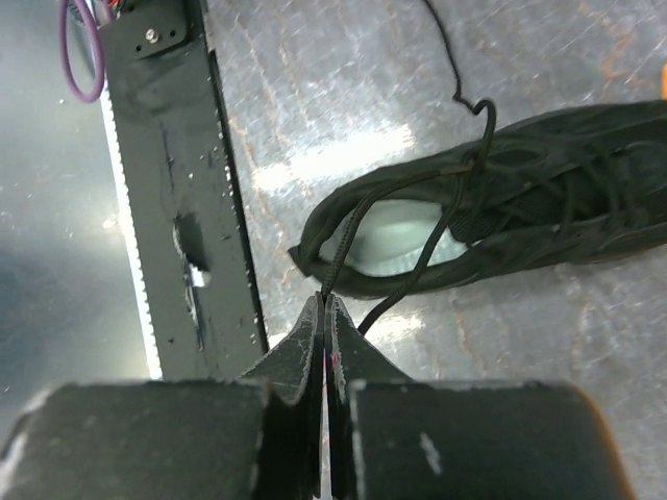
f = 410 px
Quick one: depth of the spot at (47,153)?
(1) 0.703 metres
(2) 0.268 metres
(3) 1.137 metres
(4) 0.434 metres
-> (4)
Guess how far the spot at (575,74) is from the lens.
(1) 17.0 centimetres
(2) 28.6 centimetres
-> (2)
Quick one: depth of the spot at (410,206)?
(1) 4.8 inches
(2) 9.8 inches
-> (2)
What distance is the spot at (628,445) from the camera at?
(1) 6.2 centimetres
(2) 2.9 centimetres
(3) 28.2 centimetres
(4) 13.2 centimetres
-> (3)
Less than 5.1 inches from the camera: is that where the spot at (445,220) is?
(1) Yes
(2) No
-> (2)
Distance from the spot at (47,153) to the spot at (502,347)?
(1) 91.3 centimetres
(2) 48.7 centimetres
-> (2)
